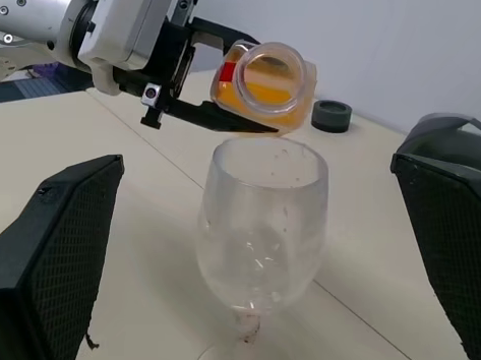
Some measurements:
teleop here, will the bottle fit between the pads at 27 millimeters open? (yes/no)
No.
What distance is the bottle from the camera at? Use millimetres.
210 millimeters.
